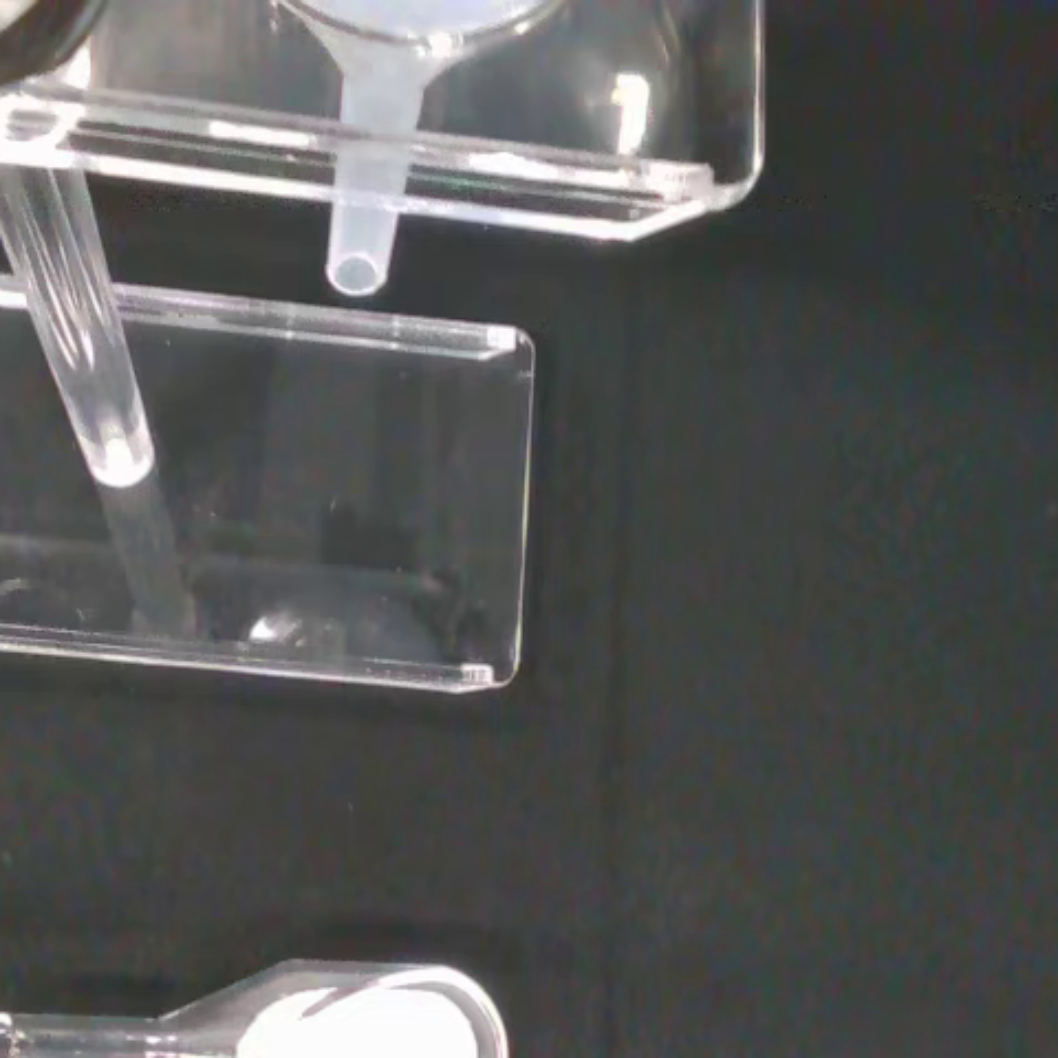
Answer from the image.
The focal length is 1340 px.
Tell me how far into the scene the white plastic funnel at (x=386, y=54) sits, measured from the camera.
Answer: Around 15.5 cm
